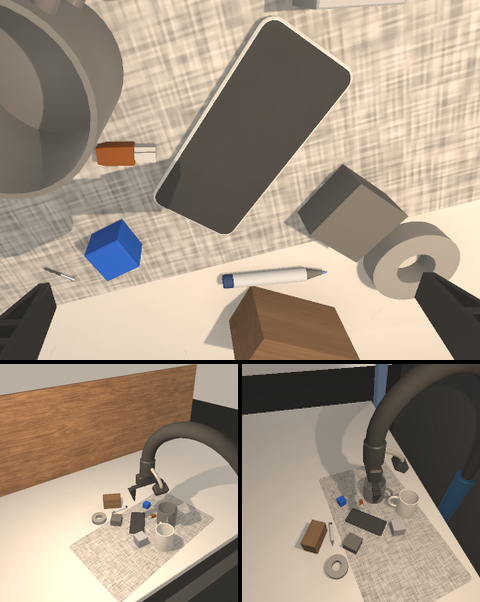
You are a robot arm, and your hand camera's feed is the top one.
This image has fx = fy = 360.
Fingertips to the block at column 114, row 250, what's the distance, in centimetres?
17.4 cm.
